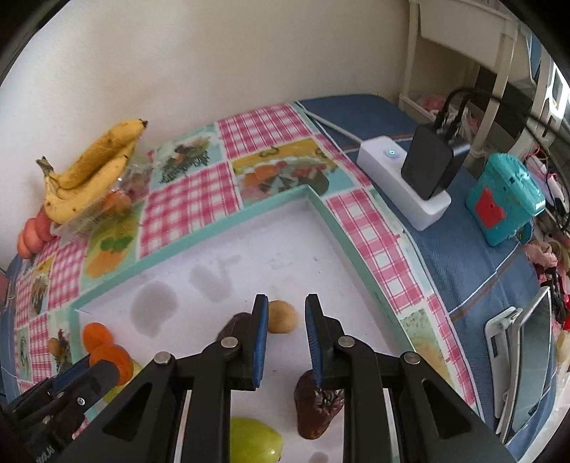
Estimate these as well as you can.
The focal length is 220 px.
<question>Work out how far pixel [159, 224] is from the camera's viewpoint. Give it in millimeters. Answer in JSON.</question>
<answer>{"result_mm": 216}</answer>
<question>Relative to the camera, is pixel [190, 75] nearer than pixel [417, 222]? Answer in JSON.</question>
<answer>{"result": false}</answer>
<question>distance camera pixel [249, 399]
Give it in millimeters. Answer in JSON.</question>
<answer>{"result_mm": 131}</answer>
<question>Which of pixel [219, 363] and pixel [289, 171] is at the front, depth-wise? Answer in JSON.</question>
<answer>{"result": "pixel [219, 363]"}</answer>
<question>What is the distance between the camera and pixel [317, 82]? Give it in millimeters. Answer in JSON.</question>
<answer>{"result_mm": 315}</answer>
